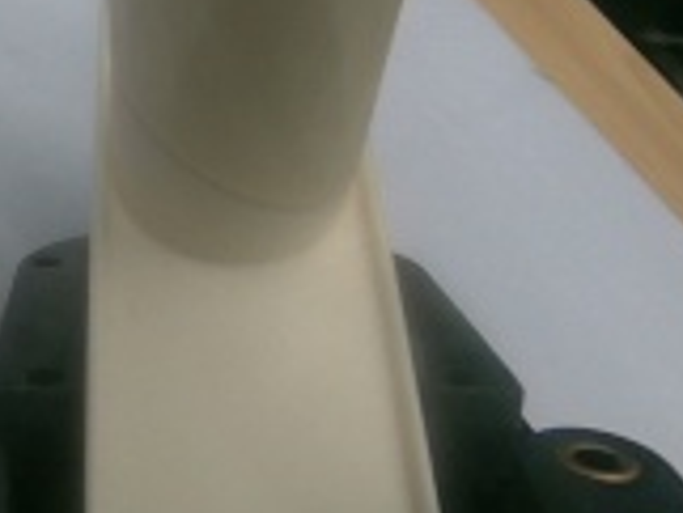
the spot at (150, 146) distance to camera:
9.0 centimetres
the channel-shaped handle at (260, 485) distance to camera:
7.6 centimetres
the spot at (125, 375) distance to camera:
8.0 centimetres
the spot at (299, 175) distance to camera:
9.2 centimetres
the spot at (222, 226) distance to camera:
9.2 centimetres
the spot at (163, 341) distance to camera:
8.4 centimetres
